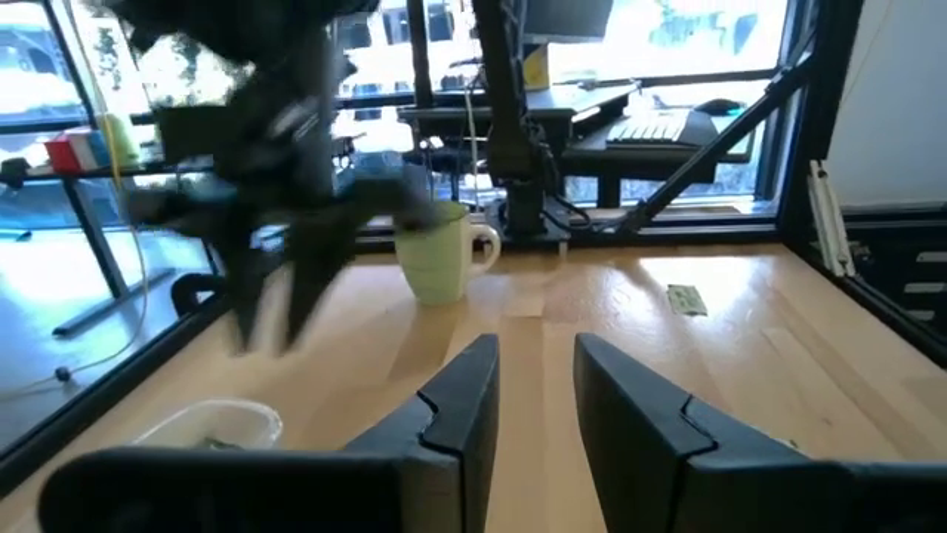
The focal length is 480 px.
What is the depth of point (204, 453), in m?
0.036
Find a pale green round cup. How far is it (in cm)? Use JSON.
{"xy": [435, 252], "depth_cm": 52.1}
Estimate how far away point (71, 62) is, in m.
2.930
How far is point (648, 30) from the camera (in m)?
2.918
